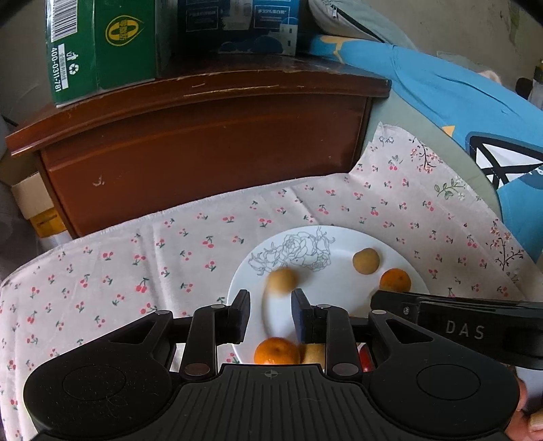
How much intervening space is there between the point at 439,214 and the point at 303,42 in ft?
1.434

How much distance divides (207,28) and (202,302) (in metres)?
0.469

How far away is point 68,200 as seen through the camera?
0.226 meters

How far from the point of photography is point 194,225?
290 mm

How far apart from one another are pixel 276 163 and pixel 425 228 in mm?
225

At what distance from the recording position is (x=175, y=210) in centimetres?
30.1

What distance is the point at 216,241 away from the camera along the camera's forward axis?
0.907 ft

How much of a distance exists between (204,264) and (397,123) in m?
0.321

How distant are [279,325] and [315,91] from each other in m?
0.255

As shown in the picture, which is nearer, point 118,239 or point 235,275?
point 235,275

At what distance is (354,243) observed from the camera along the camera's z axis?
0.275 meters

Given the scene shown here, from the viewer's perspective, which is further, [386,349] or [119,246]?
[119,246]

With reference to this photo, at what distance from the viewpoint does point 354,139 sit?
36.2cm

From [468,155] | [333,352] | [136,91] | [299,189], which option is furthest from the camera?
[299,189]

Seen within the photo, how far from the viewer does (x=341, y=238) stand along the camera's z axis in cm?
27.8

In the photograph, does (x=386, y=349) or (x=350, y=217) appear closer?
(x=386, y=349)

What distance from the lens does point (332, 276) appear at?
0.250 meters

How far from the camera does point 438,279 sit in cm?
25.5

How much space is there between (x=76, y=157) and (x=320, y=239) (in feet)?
0.934

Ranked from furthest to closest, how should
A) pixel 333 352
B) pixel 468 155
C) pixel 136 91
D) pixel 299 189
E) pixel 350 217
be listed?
pixel 299 189
pixel 350 217
pixel 468 155
pixel 136 91
pixel 333 352

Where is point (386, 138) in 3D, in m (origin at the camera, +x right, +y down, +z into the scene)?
(0.167, -0.140, 0.324)

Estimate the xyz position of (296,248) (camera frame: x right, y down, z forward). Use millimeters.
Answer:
(26, 15, 265)

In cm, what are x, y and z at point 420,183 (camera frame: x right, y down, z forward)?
(20.0, -6.9, 29.5)
